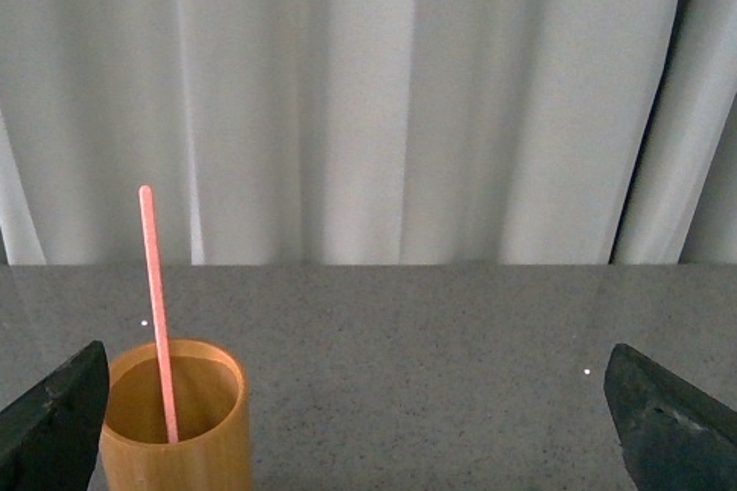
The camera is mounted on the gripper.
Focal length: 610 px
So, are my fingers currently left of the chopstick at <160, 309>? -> No
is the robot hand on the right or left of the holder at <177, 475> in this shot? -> Right
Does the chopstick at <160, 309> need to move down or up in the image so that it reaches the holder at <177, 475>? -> Down
